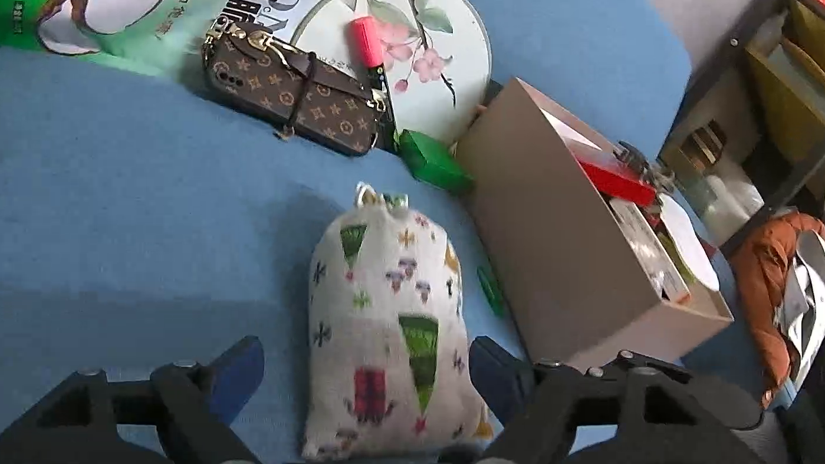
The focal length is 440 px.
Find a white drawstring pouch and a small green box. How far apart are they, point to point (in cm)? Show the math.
White drawstring pouch: pixel (389, 366), depth ≈ 17.9 cm
Small green box: pixel (429, 161), depth ≈ 38.3 cm
Difference in the image plane ≈ 13.0 cm
Depth difference = 38.3 - 17.9 = 20.4 cm
Straight-line distance = sqrt(difference in the image plane^2 + depth difference^2) = sqrt(13.0^2 + 20.4^2) = 24.2 cm
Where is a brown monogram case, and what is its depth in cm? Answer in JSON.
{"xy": [255, 73], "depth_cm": 30.1}
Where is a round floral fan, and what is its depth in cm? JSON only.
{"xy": [435, 43], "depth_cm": 36.7}
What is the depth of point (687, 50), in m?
0.561
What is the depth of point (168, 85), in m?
0.294
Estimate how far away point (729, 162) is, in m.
0.755
